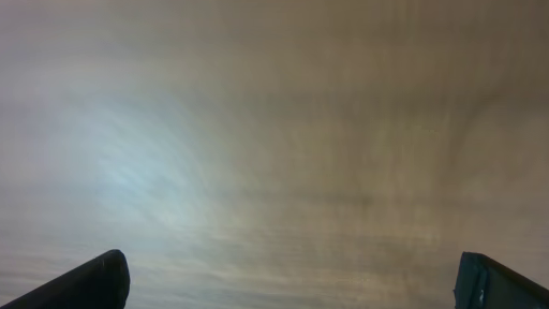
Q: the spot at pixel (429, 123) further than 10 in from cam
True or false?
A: false
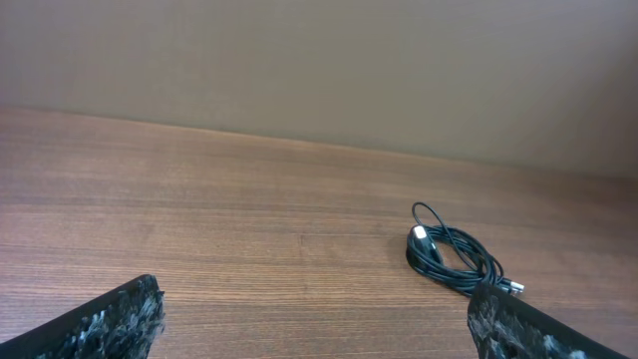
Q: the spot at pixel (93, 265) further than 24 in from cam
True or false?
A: false
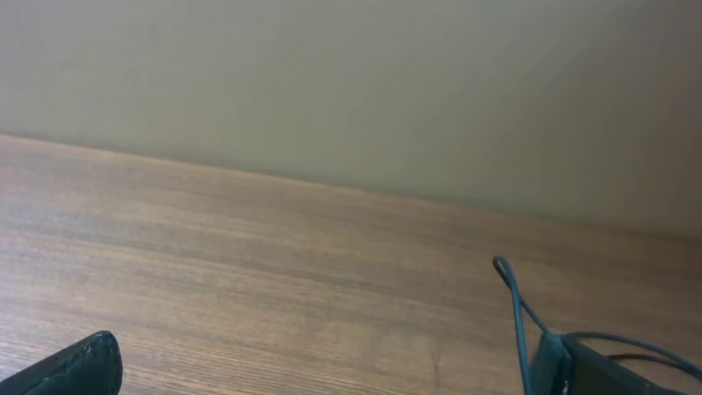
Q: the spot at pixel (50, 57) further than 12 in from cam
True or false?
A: true
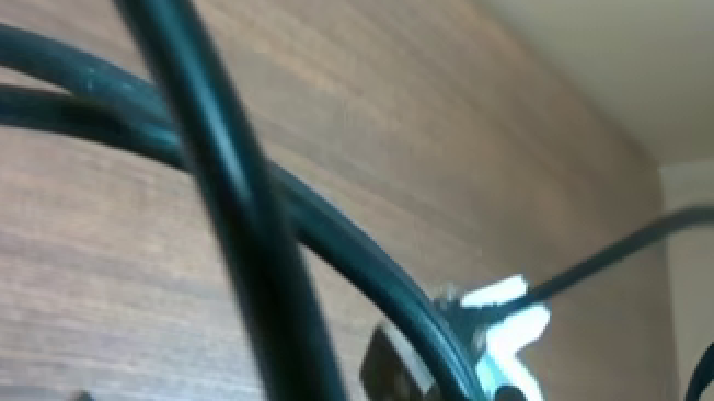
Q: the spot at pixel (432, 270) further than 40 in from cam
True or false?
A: false
